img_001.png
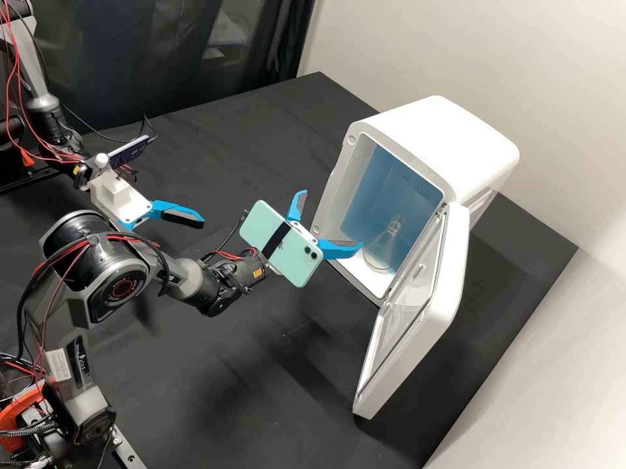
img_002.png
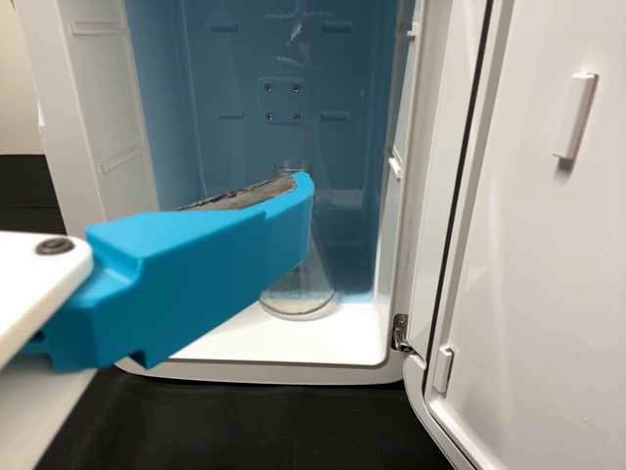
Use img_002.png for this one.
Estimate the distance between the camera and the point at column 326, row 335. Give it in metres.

0.389

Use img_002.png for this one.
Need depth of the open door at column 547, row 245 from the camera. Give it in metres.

0.206

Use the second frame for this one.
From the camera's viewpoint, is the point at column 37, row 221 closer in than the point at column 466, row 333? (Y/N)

N

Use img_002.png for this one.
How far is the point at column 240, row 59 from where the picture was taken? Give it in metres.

0.433

